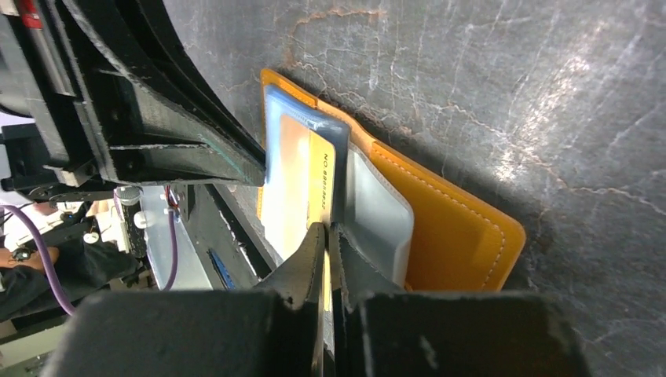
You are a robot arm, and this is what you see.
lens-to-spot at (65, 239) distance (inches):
46.9
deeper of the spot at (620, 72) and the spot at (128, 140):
spot at (128, 140)
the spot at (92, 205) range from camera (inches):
48.6
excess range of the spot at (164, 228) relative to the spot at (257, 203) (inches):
13.8
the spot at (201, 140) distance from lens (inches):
7.1
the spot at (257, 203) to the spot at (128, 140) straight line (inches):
3.6
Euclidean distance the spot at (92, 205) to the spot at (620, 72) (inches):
59.0
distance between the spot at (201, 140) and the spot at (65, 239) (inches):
53.2
